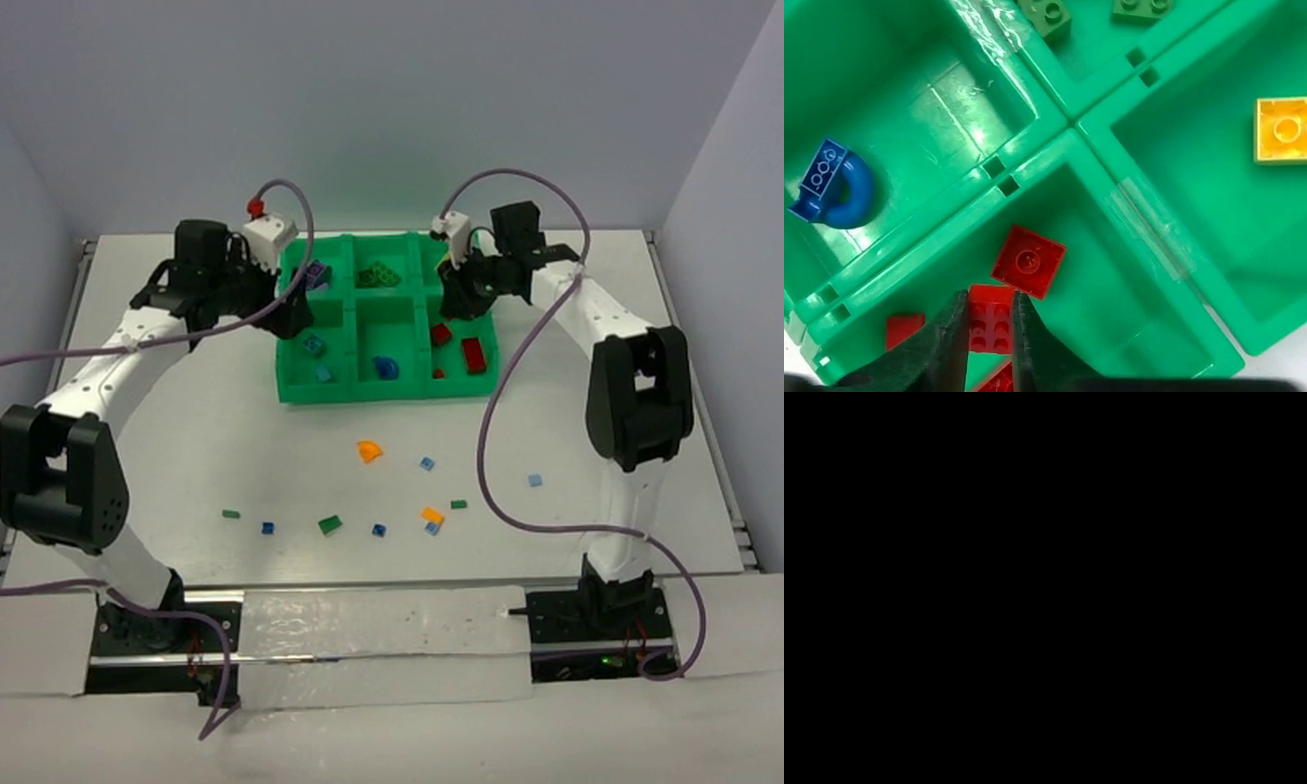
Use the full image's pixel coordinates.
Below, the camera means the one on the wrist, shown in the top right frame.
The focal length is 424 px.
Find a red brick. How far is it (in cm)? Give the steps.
Pixel: (989, 320)
Edge pixels: (989, 352), (992, 285)
Apparent size = √((992 - 989)² + (352 - 285)²) = 67 px
Actual size ≈ 2.4 cm
Distance from the camera = focal length × actual size / apparent size = 424 × 2.4 / 67 = 15.2 cm
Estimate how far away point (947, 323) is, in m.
0.112
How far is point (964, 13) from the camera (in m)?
0.172
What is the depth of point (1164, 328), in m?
0.222
